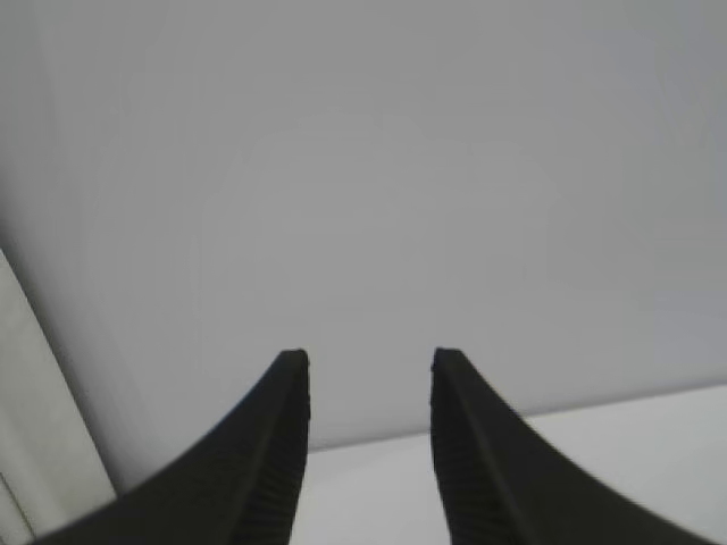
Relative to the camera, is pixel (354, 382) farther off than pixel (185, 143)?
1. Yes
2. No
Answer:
1
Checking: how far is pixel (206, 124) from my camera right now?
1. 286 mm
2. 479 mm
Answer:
2
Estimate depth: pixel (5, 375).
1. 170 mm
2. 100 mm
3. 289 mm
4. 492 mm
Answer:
4
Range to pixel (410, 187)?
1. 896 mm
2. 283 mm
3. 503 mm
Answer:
3
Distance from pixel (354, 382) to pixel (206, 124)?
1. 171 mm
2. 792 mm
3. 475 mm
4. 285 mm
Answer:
4
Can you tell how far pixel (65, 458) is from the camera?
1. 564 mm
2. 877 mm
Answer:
1
